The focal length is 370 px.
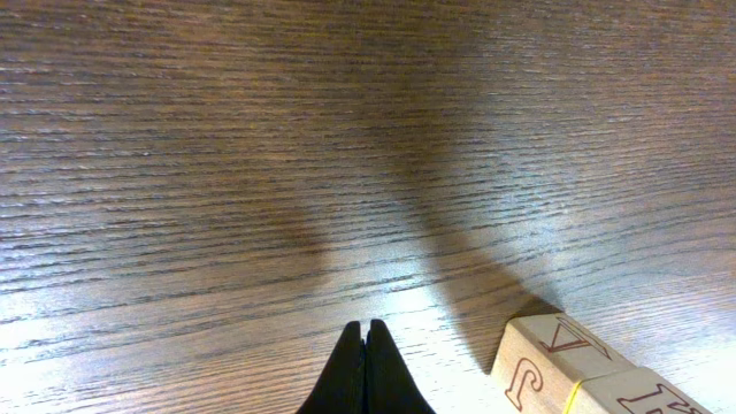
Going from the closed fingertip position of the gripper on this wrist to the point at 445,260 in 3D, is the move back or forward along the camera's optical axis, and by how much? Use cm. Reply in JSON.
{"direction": "forward", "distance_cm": 2.0}

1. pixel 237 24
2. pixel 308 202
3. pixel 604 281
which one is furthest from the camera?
pixel 604 281

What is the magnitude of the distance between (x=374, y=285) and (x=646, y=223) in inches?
4.25

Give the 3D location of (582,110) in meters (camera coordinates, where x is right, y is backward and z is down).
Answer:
(0.062, -0.108, -0.028)

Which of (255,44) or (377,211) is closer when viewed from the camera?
(255,44)

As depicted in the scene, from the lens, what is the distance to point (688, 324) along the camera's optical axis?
18.1 centimetres

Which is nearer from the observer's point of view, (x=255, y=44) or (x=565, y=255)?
(x=255, y=44)

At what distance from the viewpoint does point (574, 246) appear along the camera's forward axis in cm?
13.1

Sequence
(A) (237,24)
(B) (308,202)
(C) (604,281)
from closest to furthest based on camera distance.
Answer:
(A) (237,24) → (B) (308,202) → (C) (604,281)

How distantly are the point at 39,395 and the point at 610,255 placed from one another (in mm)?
181

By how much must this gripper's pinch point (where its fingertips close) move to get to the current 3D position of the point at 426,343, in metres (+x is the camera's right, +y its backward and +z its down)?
(0.020, -0.032, 0.013)

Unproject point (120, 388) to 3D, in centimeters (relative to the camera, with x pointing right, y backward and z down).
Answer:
(-6.6, -9.8, 4.8)

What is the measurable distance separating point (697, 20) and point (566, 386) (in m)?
0.114

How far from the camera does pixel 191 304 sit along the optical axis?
0.095m

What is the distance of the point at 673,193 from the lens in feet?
0.449

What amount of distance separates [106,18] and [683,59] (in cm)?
15.0

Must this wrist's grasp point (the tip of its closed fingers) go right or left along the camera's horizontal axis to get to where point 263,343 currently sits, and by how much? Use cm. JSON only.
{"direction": "left", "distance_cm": 2.9}

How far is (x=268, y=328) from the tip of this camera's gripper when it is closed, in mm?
29

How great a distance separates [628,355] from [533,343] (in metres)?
0.089

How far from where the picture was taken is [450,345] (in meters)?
0.132

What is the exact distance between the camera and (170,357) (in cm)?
9.9

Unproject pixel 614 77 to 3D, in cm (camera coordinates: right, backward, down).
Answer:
(7.1, -10.7, -3.8)

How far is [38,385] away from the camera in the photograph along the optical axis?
9.1cm

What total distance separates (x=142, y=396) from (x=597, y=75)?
0.508 feet

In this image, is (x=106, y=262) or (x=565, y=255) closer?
(x=106, y=262)

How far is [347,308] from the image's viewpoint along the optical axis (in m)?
0.111

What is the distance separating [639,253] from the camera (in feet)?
0.476
